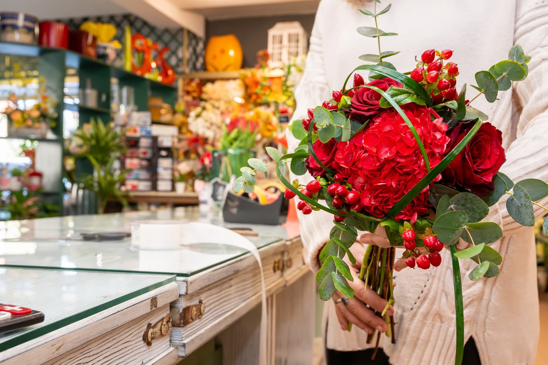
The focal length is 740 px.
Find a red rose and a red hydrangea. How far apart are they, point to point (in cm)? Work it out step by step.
Red rose: at (475, 159), depth ≈ 109.5 cm
Red hydrangea: at (393, 158), depth ≈ 109.0 cm
Offset across the image ≈ 12.2 cm
Depth offset = 109.5 − 109.0 = 0.5 cm
Distance = √(offset across the image² + depth offset²) = √(12.2² + 0.5²) = 12.2 cm
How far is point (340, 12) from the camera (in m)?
1.307
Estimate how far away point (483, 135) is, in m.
1.098
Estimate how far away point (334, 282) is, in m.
1.092
